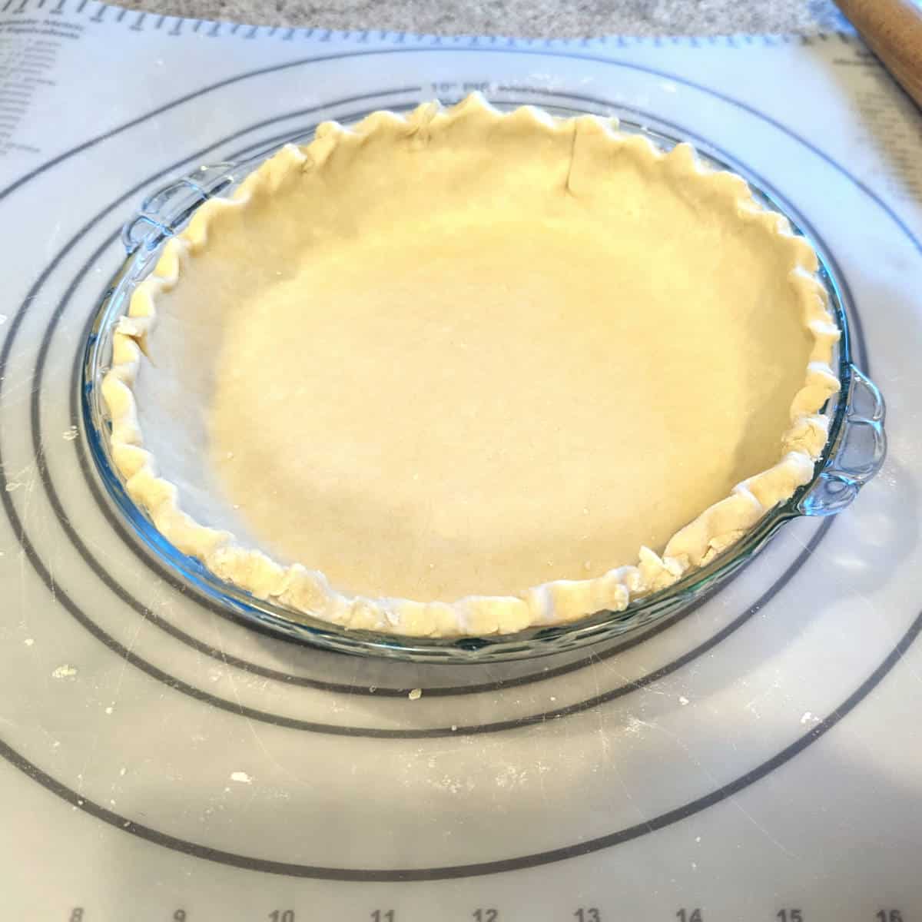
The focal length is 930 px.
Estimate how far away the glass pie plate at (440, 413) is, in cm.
26.5
